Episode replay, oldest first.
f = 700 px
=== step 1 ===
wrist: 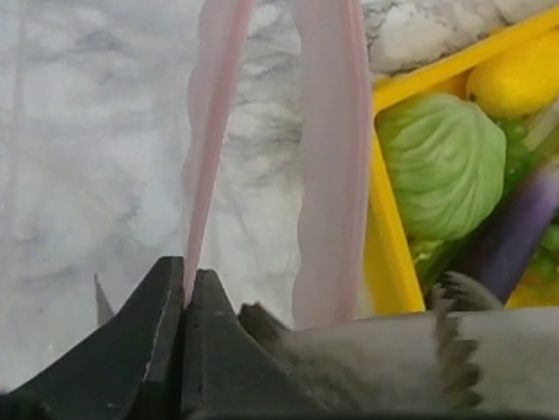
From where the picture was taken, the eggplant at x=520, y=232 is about 50 cm away.
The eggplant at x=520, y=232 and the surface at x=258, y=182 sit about 19 cm from each other.
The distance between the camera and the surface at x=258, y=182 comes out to 47 cm.
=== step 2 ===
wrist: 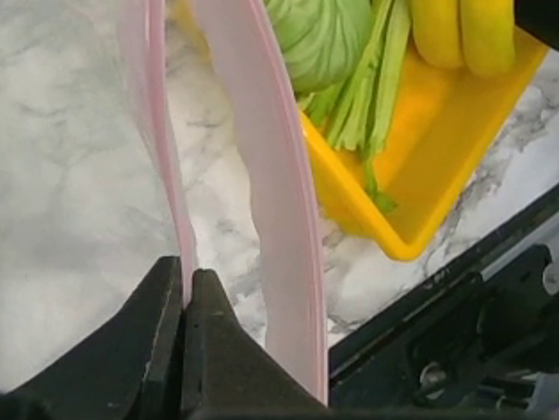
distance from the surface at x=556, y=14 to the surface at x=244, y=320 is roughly 32 cm
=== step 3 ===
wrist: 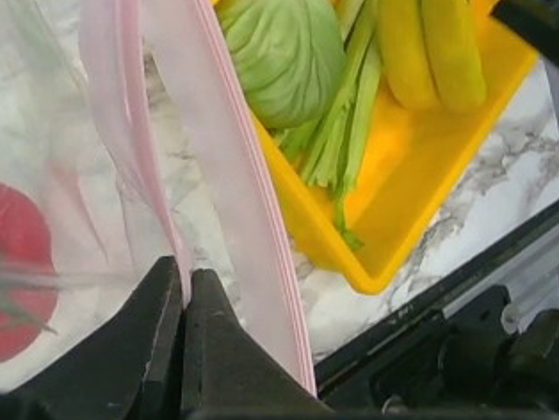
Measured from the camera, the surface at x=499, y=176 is 72 cm away.
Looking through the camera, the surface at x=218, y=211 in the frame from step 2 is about 47 cm away.
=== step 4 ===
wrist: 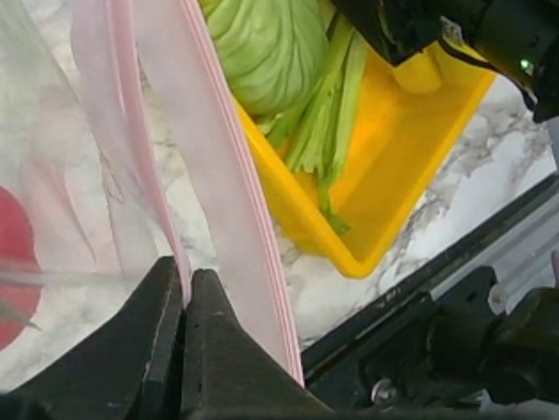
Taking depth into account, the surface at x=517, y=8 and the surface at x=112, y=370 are 36 cm apart.
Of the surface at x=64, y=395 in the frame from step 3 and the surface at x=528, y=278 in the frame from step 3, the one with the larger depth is the surface at x=528, y=278 in the frame from step 3.
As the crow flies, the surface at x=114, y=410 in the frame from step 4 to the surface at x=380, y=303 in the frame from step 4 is 56 cm.
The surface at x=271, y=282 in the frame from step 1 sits 48 cm from the camera.
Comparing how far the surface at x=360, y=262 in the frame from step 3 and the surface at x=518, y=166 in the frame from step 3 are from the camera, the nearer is the surface at x=360, y=262 in the frame from step 3.
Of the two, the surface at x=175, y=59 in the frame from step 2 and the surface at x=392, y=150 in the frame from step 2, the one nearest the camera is the surface at x=175, y=59 in the frame from step 2.
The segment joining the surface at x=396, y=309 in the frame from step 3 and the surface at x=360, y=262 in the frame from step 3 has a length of 10 cm.
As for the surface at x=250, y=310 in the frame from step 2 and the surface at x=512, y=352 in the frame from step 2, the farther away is the surface at x=512, y=352 in the frame from step 2.
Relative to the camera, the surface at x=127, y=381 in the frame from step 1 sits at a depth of 8 cm.
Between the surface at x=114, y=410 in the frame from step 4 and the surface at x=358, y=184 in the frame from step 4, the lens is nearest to the surface at x=114, y=410 in the frame from step 4.
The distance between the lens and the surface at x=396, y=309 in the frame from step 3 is 62 cm.
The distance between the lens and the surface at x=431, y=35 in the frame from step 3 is 54 cm.
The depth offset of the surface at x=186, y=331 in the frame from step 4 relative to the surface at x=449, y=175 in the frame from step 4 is -58 cm.
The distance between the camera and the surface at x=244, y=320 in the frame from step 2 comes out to 48 cm.
